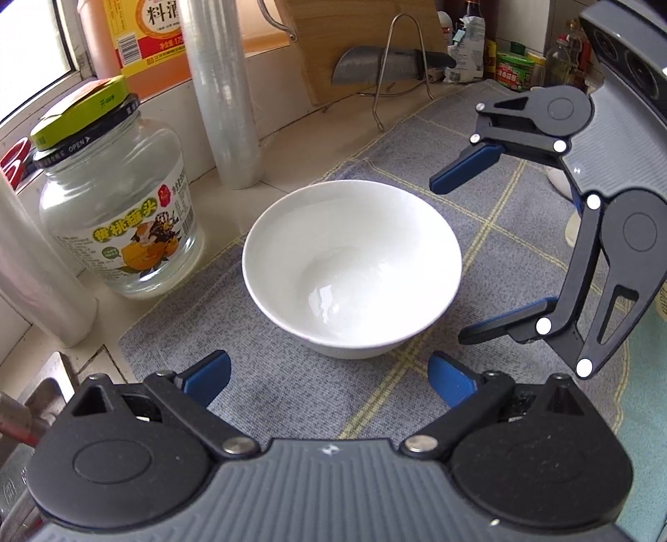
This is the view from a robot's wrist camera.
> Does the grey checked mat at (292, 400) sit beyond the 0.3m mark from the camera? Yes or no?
no
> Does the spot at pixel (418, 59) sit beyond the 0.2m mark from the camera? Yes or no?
yes
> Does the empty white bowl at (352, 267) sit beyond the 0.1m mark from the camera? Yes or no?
yes
